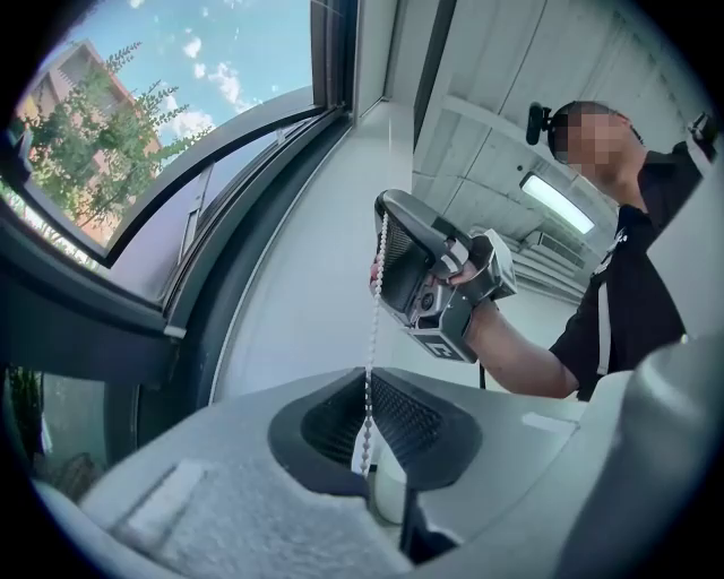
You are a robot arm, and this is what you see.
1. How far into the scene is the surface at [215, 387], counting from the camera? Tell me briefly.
Close to 17 cm.
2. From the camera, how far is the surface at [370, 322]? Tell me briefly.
The camera is 22 cm from the surface at [370, 322].
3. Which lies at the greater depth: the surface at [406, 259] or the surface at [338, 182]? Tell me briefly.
The surface at [338, 182] is further.
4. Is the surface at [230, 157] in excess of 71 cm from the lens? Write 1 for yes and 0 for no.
0
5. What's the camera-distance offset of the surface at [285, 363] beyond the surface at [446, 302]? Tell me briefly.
I'd say 6 cm.
